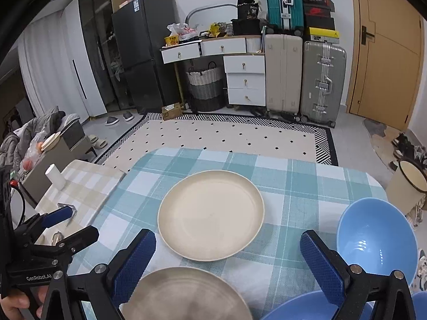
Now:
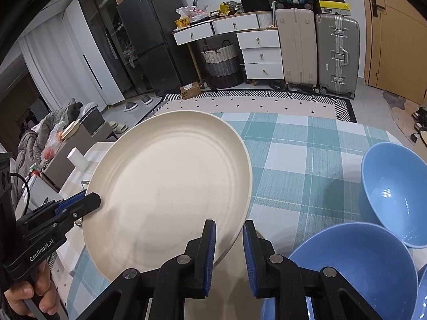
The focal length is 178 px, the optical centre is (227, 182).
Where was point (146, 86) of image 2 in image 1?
[129, 102]
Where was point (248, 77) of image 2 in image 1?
[230, 102]
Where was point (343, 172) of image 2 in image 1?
[319, 223]
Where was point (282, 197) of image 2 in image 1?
[256, 250]
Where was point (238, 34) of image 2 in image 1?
[225, 57]
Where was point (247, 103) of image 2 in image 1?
[226, 130]
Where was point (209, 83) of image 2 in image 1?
[191, 105]
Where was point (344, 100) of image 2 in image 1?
[324, 128]
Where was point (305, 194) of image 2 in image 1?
[279, 247]
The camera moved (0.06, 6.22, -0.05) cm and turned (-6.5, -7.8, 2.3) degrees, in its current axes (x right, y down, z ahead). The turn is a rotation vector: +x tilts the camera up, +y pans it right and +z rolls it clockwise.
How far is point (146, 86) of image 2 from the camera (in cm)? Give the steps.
In image 1: (129, 102)
Lens distortion: too large to triangulate
Depth ≈ 229.2 cm
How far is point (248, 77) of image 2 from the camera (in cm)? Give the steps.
In image 1: (230, 102)
Lens distortion: too large to triangulate
Depth ≈ 168.8 cm
